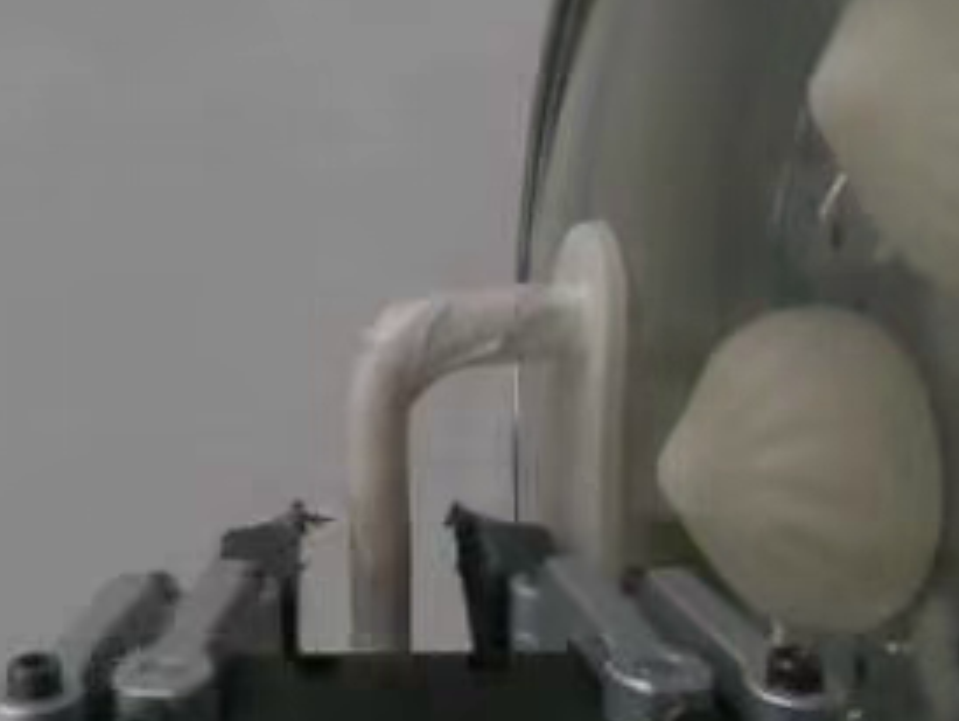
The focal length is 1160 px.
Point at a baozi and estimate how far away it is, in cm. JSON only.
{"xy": [799, 484], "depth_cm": 24.2}
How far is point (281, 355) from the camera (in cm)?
49.3
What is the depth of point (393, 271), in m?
0.496
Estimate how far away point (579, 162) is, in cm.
29.7
